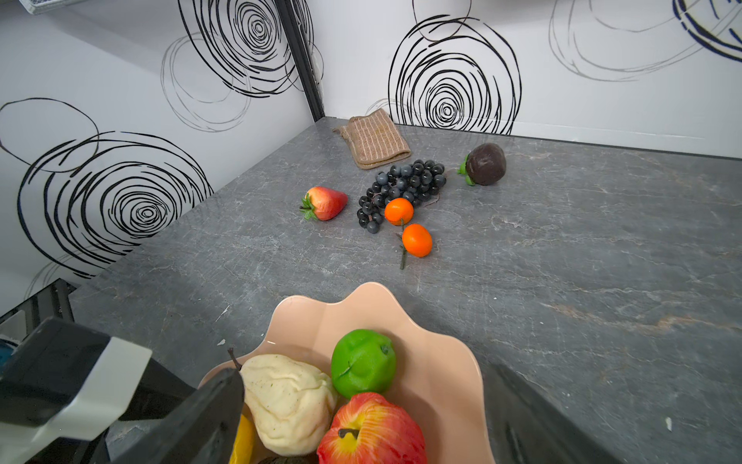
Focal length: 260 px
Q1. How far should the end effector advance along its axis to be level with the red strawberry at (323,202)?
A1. 34 cm.

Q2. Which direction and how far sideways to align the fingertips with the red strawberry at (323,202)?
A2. Left by 6 cm.

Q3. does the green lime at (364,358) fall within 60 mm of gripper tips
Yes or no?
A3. No.

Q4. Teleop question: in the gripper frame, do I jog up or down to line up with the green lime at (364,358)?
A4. Down.

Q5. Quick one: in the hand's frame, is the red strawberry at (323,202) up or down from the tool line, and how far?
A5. Down by 7 cm.

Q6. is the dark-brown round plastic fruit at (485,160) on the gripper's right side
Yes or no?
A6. Yes.

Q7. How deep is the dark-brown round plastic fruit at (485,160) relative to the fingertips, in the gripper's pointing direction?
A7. 33 cm.

